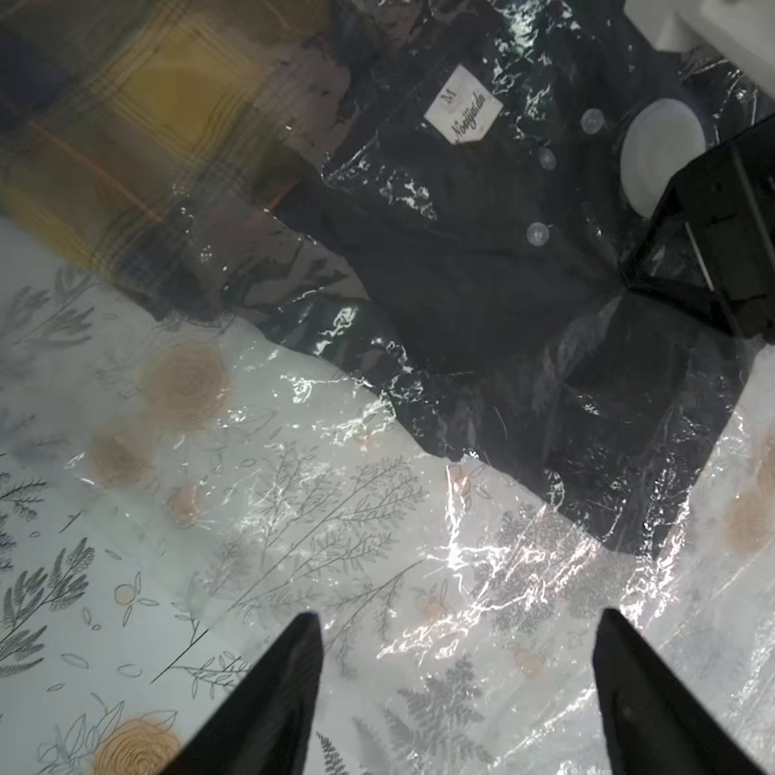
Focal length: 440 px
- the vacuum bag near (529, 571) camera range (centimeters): 22.9
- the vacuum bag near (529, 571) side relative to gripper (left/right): right
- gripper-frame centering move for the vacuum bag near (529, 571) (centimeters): right by 4.1, down by 9.8
